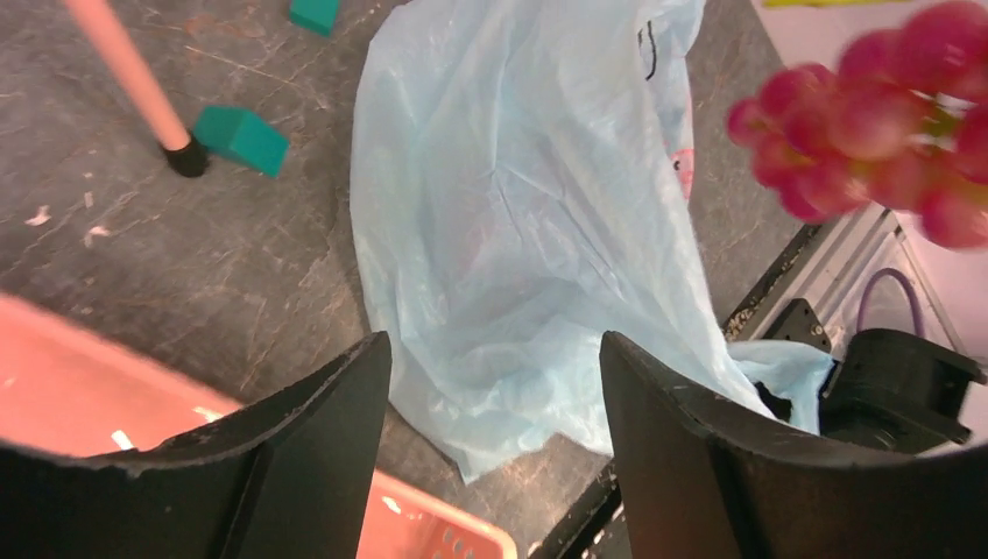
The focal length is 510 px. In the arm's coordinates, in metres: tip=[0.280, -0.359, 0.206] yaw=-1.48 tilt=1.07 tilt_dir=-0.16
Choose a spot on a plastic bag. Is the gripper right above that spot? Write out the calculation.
Plastic bag: at (523, 232)
Where the gripper would land: (374, 349)
Error right in the image ≈ 0.061 m
Error up in the image ≈ 0.062 m
Image right, in the arm's axes = (cos(yaw), sin(yaw)) = (cos(-1.48), sin(-1.48)) = (0.091, -0.996)
Image up, in the arm's axes = (-sin(yaw), cos(yaw)) = (0.996, 0.091)
Move = error right × image right + error up × image up = 0.061 × (0.091, -0.996) + 0.062 × (0.996, 0.091) = (0.067, -0.055) m
Target = tip + move = (0.280, -0.359) + (0.067, -0.055) = (0.347, -0.414) m
Length of the move = √(0.067² + (-0.055)²) = 0.087 m
Lined up (within 0.02 m)? 0.087 ≥ 0.02, so no
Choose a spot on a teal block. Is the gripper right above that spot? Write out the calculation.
Teal block: at (231, 131)
Where the gripper would land: (374, 349)
Error right in the image ≈ -0.088 m
Error up in the image ≈ 0.119 m
Image right, in the arm's axes = (cos(yaw), sin(yaw)) = (cos(-1.48), sin(-1.48)) = (0.091, -0.996)
Image up, in the arm's axes = (-sin(yaw), cos(yaw)) = (0.996, 0.091)
Move = error right × image right + error up × image up = -0.088 × (0.091, -0.996) + 0.119 × (0.996, 0.091) = (0.111, 0.098) m
Target = tip + move = (0.280, -0.359) + (0.111, 0.098) = (0.391, -0.261) m
Length of the move = √(0.111² + 0.098²) = 0.148 m
Lined up (within 0.02 m)? 0.148 ≥ 0.02, so no
